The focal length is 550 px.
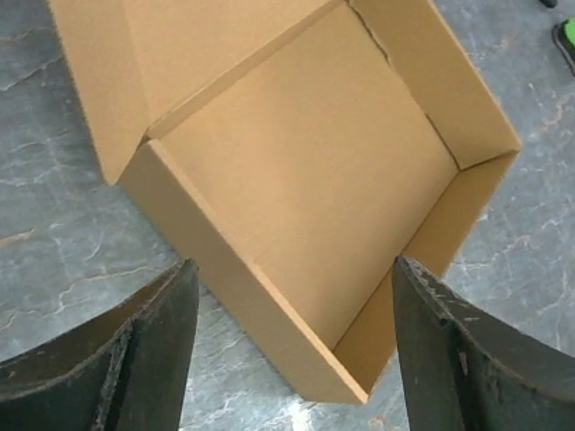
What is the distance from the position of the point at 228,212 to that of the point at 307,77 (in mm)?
126

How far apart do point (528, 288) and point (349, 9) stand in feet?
1.014

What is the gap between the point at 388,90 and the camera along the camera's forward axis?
451 millimetres

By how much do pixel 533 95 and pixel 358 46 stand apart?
26.4 centimetres

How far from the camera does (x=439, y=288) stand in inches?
4.61

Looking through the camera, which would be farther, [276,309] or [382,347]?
[382,347]

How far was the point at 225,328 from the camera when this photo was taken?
32.9 cm

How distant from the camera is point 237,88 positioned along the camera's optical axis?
36.3cm

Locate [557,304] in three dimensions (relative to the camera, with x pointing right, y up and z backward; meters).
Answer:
(0.272, -0.089, -0.544)

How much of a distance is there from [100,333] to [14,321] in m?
0.199

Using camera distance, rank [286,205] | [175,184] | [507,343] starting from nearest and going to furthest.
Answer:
[507,343]
[175,184]
[286,205]

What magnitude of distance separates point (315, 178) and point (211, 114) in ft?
0.285

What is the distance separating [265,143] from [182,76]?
11.5 centimetres

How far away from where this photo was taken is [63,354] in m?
0.086

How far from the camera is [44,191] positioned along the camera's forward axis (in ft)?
0.930

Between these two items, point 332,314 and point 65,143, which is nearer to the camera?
point 65,143

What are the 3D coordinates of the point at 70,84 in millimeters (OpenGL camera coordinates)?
(-119, 72, -301)

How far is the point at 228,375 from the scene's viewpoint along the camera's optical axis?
0.324 m

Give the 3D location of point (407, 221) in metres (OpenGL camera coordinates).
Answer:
(0.095, -0.005, -0.432)

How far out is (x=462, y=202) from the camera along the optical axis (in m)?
0.425

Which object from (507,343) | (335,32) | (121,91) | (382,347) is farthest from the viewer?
(335,32)

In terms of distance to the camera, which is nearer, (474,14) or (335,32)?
(335,32)

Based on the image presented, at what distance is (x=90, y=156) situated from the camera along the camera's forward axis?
300 millimetres
